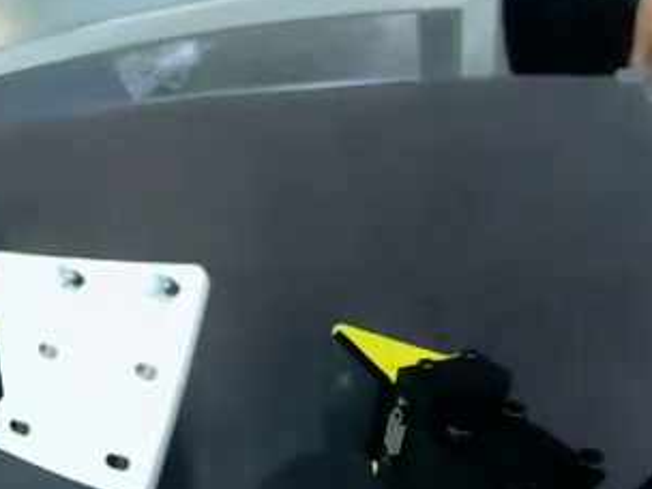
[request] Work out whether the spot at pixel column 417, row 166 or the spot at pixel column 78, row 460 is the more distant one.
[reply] the spot at pixel column 417, row 166
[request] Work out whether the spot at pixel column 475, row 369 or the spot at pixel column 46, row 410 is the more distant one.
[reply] the spot at pixel column 46, row 410
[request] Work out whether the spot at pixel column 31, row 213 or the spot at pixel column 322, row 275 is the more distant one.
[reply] the spot at pixel column 31, row 213
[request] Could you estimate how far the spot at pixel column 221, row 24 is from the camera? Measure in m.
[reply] 0.539 meters
